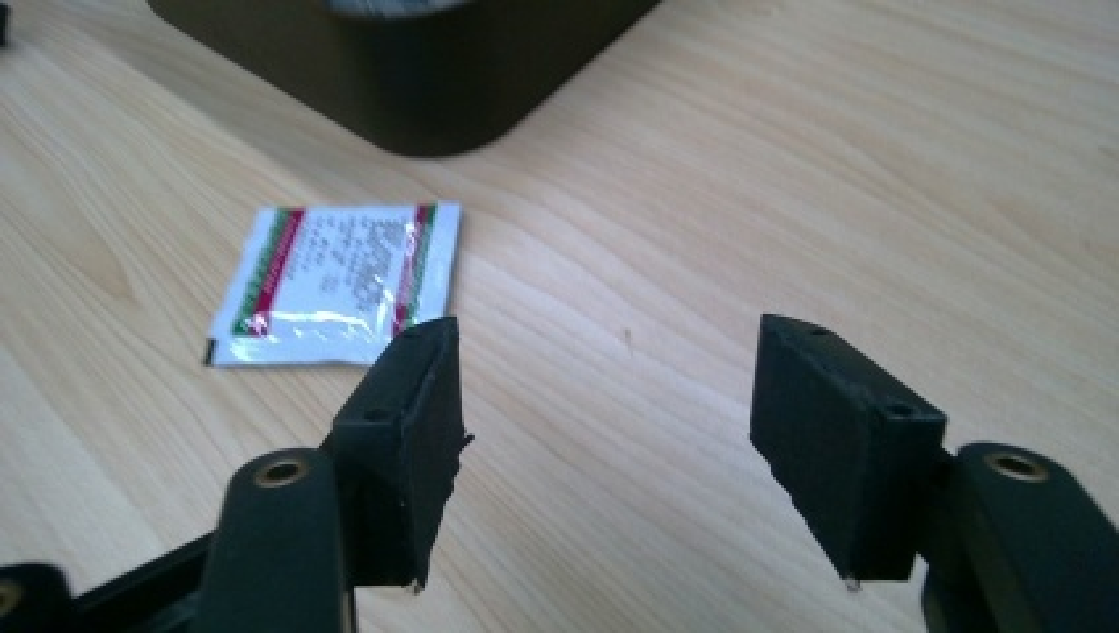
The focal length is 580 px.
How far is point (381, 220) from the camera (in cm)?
21.9
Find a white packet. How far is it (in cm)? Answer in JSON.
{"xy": [344, 270], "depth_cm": 20.8}
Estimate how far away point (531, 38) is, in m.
0.229
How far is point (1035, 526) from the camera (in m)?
0.056
